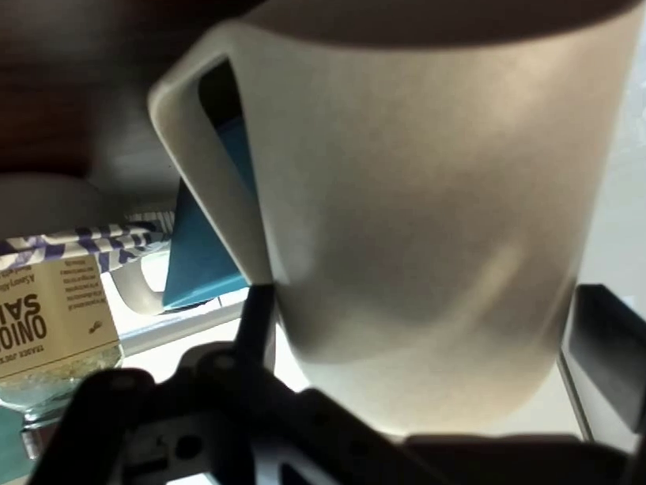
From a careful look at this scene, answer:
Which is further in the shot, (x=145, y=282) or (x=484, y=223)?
(x=145, y=282)

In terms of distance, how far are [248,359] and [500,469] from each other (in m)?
0.052

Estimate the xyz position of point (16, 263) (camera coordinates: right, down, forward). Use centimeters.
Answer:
(-9.8, 0.7, 18.6)

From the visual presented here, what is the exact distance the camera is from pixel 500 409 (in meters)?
0.143

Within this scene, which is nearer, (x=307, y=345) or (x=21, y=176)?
(x=307, y=345)

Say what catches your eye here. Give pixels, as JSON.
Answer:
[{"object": "beige cup", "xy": [212, 154]}]

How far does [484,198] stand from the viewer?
10.1 centimetres

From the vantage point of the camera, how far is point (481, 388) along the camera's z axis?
0.444 feet

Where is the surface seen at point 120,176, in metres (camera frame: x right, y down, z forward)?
(-0.096, -0.031, 0.273)

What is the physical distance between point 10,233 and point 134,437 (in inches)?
5.43

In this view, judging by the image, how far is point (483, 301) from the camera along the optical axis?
11.8 cm

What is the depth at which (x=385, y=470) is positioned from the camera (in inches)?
3.14

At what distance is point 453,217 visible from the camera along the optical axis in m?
0.104

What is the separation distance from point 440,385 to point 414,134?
65 mm

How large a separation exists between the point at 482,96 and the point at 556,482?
5.9 cm

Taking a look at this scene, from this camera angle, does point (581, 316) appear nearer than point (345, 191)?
No

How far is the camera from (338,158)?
0.102 m

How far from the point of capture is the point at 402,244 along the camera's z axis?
0.110 m
